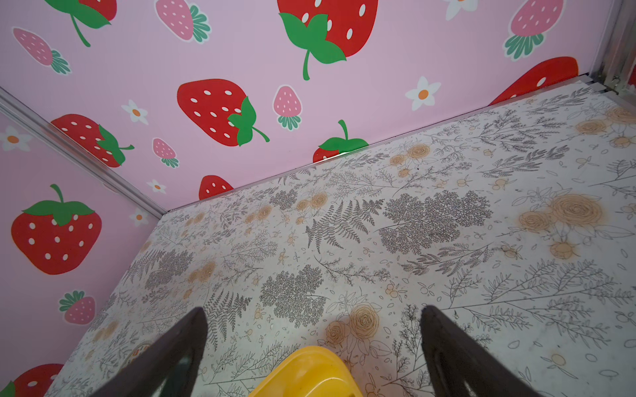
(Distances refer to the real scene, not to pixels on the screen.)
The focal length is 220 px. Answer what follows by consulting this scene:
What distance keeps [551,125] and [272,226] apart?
0.511 metres

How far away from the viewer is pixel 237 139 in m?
0.589

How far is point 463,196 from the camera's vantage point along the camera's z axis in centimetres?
33.4

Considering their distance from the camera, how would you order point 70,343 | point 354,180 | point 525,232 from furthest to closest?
point 70,343 → point 354,180 → point 525,232

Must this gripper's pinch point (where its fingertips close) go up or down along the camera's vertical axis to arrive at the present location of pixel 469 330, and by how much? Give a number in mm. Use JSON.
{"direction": "down", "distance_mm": 87}

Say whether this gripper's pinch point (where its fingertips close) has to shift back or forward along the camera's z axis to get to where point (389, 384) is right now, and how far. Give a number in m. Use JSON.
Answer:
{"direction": "forward", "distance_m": 0.146}

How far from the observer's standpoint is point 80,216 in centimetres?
65.3

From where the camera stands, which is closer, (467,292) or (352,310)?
(467,292)

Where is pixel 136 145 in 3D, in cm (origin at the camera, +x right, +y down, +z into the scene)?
(-51.5, -13.0, 64.4)

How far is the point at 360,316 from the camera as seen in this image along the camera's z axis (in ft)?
0.970

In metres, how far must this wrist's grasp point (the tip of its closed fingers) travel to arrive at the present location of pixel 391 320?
0.229

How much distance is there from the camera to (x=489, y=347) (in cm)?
22.3

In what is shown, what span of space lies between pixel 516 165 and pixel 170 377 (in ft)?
1.441

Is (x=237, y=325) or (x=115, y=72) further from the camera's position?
(x=115, y=72)

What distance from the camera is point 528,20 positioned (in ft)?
1.161

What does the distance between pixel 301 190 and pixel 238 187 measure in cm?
28.6

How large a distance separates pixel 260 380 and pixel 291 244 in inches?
7.75

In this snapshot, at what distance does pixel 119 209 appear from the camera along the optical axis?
745mm

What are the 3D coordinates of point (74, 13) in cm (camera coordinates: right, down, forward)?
(-46.4, -32.5, 43.0)

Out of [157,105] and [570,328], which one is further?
[157,105]

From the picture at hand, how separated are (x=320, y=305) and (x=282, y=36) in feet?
1.456

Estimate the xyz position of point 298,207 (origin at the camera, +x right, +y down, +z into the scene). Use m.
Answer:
(-0.035, 0.031, 0.492)

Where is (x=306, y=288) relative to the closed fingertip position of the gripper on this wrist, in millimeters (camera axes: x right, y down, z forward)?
(-11, 94, 262)

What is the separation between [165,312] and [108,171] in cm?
52.0

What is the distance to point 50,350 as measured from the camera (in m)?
0.551

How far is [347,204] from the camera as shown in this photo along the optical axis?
1.413 ft

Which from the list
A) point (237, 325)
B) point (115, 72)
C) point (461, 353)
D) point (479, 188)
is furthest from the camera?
point (115, 72)
